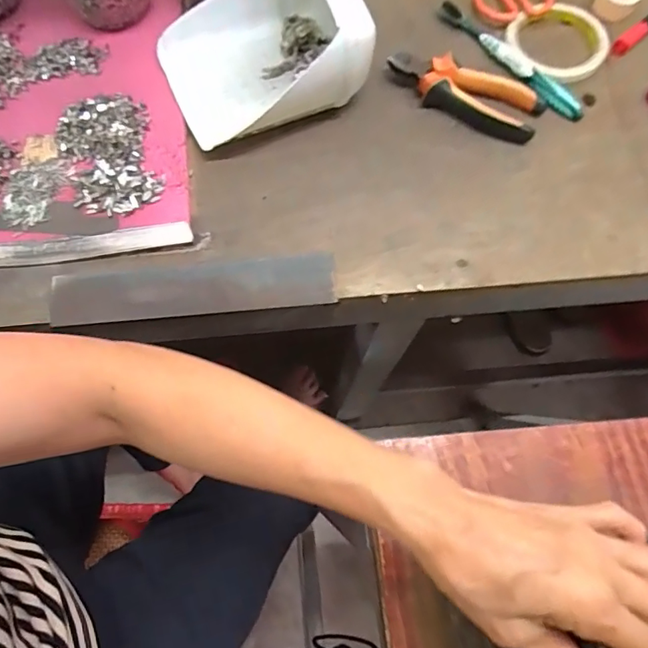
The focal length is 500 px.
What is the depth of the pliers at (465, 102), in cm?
47.7
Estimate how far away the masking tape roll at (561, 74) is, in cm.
50.5
